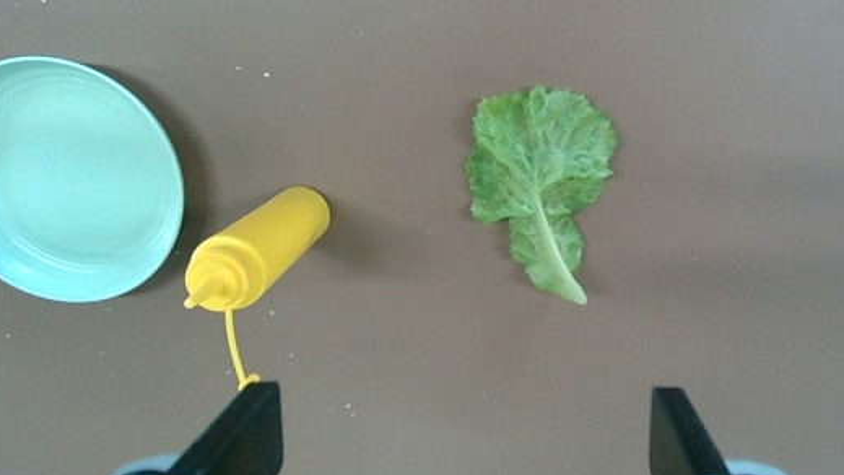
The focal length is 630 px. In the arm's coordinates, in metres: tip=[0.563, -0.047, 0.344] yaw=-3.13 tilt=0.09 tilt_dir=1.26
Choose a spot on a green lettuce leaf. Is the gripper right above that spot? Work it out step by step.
Green lettuce leaf: pixel (539, 160)
Spot straight below the gripper: (506, 165)
Error right in the image ≈ 0.025 m
Error up in the image ≈ 0.004 m
Image right, in the arm's axes = (cos(yaw), sin(yaw)) = (cos(-3.13), sin(-3.13)) = (-1.000, -0.012)
Image up, in the arm's axes = (-sin(yaw), cos(yaw)) = (0.012, -1.000)
Move = error right × image right + error up × image up = 0.025 × (-1.000, -0.012) + 0.004 × (0.012, -1.000) = (-0.025, -0.004) m
Goal = tip + move = (0.563, -0.047) + (-0.025, -0.004) = (0.538, -0.051) m
Length of the move = √((-0.025)² + (-0.004)²) = 0.025 m
Lined up (within 0.02 m)? 0.025 ≥ 0.02, so no
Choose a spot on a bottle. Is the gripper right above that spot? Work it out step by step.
Bottle: pixel (239, 262)
Spot straight below the gripper: (506, 165)
Error right in the image ≈ -0.154 m
Error up in the image ≈ -0.033 m
Image right, in the arm's axes = (cos(yaw), sin(yaw)) = (cos(-3.13), sin(-3.13)) = (-1.000, -0.012)
Image up, in the arm's axes = (-sin(yaw), cos(yaw)) = (0.012, -1.000)
Move = error right × image right + error up × image up = -0.154 × (-1.000, -0.012) + (-0.033) × (0.012, -1.000) = (0.154, 0.035) m
Goal = tip + move = (0.563, -0.047) + (0.154, 0.035) = (0.717, -0.012) m
Length of the move = √(0.154² + 0.035²) = 0.158 m
Lined up (within 0.02 m)? 0.158 ≥ 0.02, so no
